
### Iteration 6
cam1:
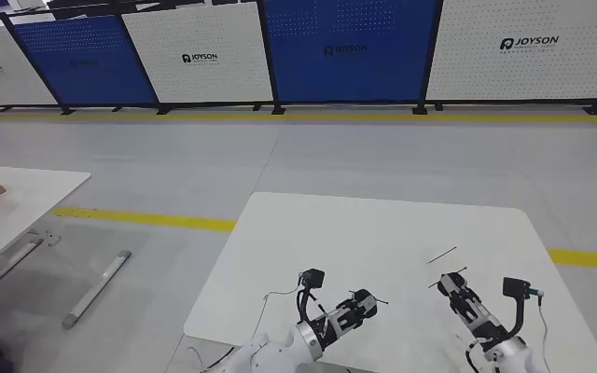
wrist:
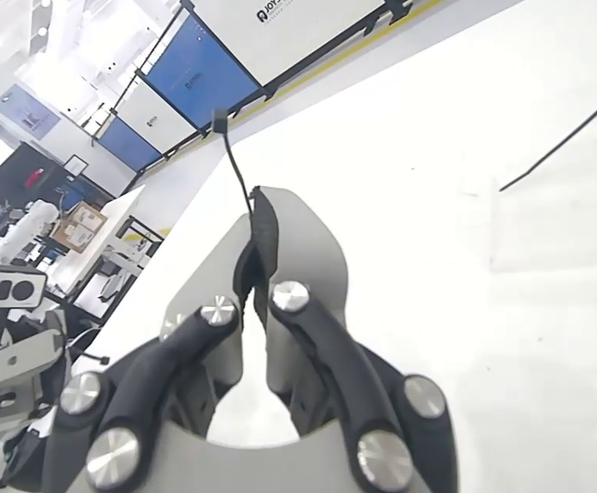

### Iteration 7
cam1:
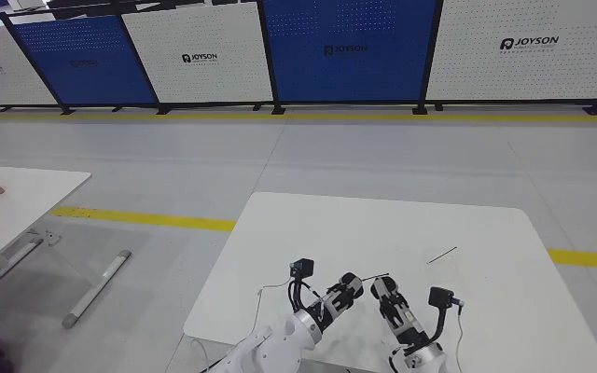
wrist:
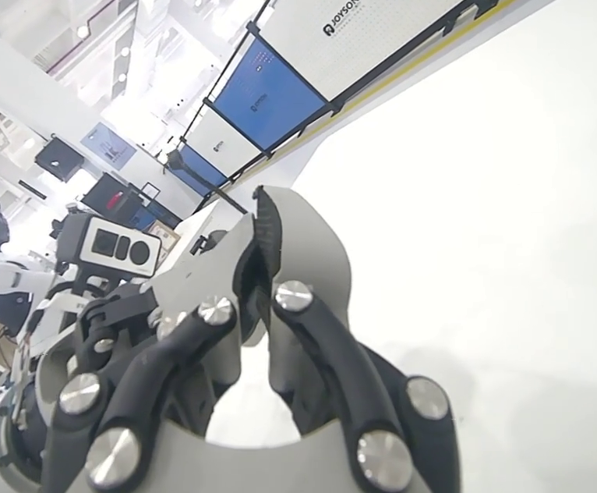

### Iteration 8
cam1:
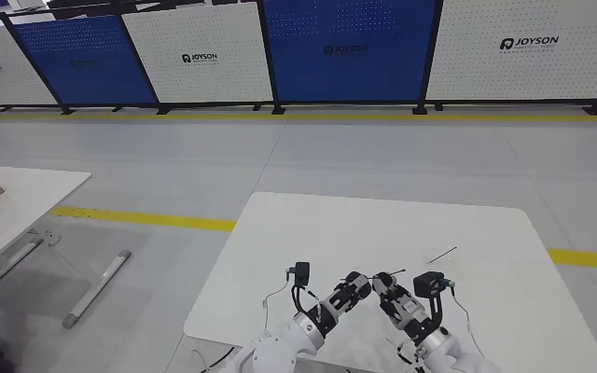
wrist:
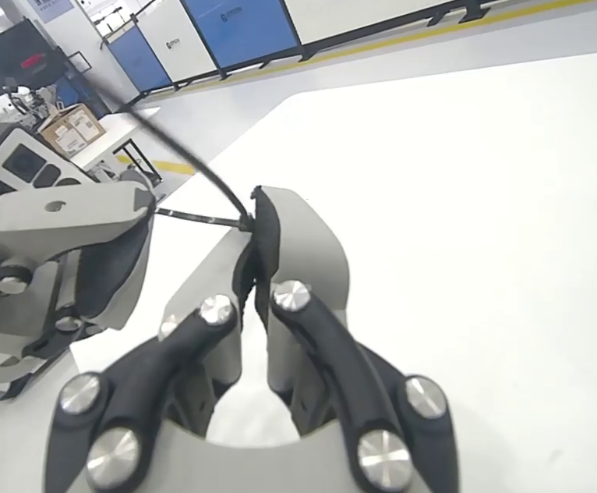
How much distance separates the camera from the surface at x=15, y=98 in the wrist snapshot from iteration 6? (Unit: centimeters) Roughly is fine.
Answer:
296 centimeters
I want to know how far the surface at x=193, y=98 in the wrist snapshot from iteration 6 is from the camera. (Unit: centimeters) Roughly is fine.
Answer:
301 centimeters
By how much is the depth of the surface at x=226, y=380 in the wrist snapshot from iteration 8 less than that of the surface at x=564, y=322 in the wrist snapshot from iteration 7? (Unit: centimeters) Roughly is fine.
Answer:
10 centimeters
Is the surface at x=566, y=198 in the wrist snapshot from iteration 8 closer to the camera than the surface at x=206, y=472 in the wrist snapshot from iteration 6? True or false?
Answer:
false
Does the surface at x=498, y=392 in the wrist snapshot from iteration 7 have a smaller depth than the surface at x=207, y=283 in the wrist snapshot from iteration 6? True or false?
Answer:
false
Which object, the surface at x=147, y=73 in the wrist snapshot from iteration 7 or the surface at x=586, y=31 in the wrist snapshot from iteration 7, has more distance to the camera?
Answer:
the surface at x=147, y=73 in the wrist snapshot from iteration 7
